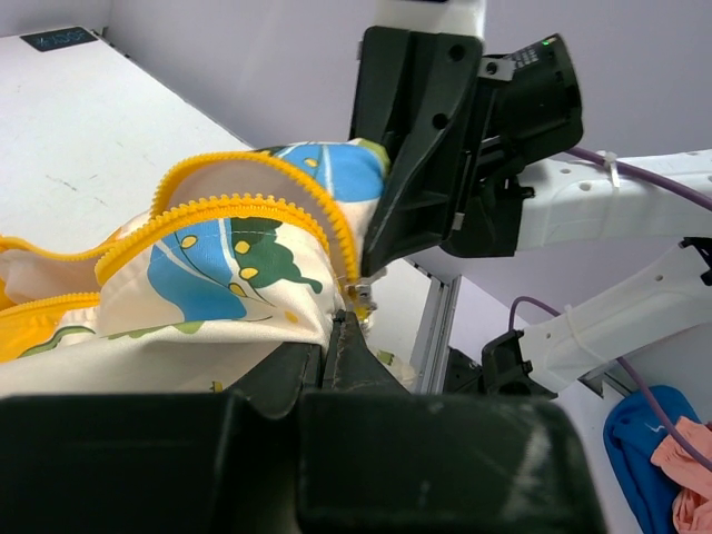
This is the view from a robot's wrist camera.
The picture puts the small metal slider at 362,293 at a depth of 18.5 centimeters.
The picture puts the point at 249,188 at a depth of 16.2 centimeters.
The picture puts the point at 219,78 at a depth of 72.9 centimeters.
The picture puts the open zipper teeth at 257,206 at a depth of 14.0 centimeters.
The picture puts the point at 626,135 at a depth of 58.8 centimeters.
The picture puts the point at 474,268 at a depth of 80.3 centimeters.
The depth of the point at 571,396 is 76.4 centimeters.
